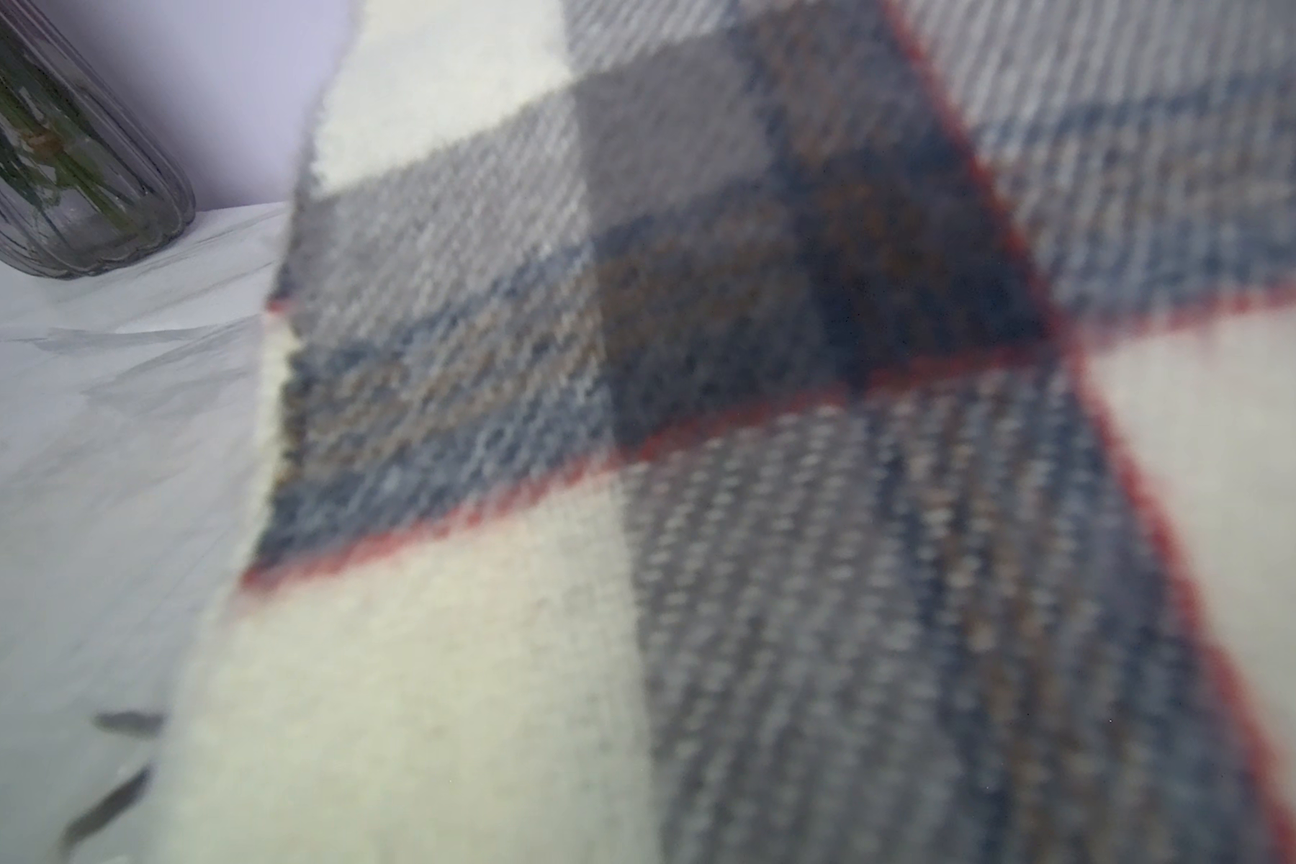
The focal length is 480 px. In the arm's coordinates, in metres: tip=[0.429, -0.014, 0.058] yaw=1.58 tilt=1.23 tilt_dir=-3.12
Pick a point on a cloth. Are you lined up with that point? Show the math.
Cloth: at (705, 259)
Where the gripper would land if it went straight down: (638, 700)
Error right in the picture: about 0.011 m
Error up in the picture: about 0.026 m
Picture right, in the arm's axes = (cos(yaw), sin(yaw)) = (cos(1.58), sin(1.58)) = (-0.009, 1.000)
Picture up, in the arm's axes = (-sin(yaw), cos(yaw)) = (-1.000, -0.009)
Move = error right * picture right + error up * picture up = 0.011 * (-0.009, 1.000) + 0.026 * (-1.000, -0.009) = (-0.026, 0.011) m
Goal = tip + move = (0.429, -0.014) + (-0.026, 0.011) = (0.403, -0.003) m
Length of the move = sqrt((-0.026)^2 + 0.011^2) = 0.028 m
Lined up (within 0.02 m)? 0.028 >= 0.02, so no
